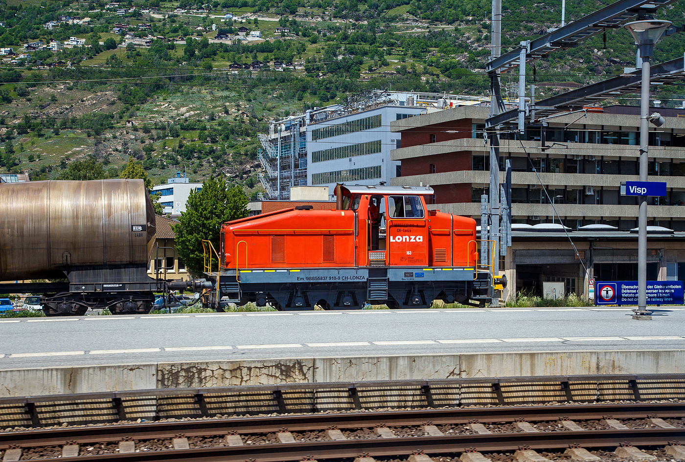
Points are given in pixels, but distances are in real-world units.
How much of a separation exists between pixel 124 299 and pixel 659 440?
14.8 meters

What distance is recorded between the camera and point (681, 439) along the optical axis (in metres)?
8.43

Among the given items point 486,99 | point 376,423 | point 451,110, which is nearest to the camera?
point 376,423

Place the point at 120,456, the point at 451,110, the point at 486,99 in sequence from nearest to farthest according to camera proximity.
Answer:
the point at 120,456
the point at 451,110
the point at 486,99

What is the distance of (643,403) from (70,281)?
1527 cm

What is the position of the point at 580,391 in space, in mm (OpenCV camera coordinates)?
(4201, 2833, 10258)

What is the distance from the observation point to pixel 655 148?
5209 cm

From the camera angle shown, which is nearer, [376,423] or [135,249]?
[376,423]

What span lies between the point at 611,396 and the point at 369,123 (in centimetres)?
6599

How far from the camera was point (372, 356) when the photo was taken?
34.2 ft

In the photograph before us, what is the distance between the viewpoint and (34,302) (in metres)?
17.7

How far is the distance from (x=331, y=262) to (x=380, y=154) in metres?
52.2

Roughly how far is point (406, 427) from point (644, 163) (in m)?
11.2

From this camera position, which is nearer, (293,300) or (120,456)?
(120,456)

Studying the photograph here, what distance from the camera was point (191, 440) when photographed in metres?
8.30

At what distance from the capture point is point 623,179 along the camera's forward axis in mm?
53000

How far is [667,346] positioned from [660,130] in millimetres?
47822

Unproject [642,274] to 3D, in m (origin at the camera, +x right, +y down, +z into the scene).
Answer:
(8.16, 1.17, 15.83)

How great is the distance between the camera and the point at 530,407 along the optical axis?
9.37 metres

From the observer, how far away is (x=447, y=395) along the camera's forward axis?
998 centimetres

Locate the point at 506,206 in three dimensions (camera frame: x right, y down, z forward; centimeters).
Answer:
(692, -105, 2452)

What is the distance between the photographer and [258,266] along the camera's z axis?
18.4 meters

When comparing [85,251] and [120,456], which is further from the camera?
[85,251]
